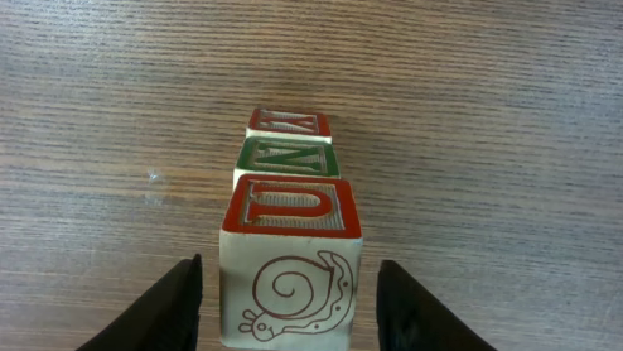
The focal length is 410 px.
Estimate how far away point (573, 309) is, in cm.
20.1
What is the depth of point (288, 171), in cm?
11.6
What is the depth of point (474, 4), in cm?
15.8
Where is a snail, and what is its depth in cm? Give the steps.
Position in the image: (290, 275)
Endpoints: (256, 301), (353, 286)
Size in the image = √((353 − 256)² + (301 − 286)²) = 98 px
Actual size ≈ 2.1 cm
Depth = focal length × actual size ÷ size in the image = 410 × 2.1 ÷ 98 = 8.8 cm
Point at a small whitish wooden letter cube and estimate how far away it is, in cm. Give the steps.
Position in the image: (290, 235)
Endpoints: (220, 259), (358, 267)
Size in the image = √((358 − 220)² + (267 − 259)²) = 138 px
Actual size ≈ 2.9 cm
Depth = focal length × actual size ÷ size in the image = 410 × 2.9 ÷ 138 = 8.6 cm
